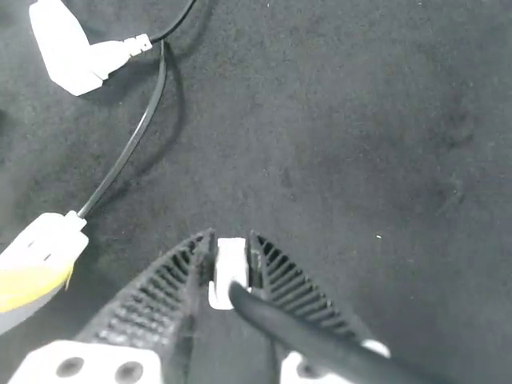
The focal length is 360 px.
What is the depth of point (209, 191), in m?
0.221
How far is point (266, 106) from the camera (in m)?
0.224
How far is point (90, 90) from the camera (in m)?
0.226
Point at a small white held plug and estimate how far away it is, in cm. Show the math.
Position in the image: (228, 268)
Endpoints: (214, 273), (248, 273)
Apparent size = 248 - 214 = 34 px
Real size ~ 1.1 cm
Depth = focal length * real size / apparent size = 360 * 1.1 / 34 = 11.6 cm
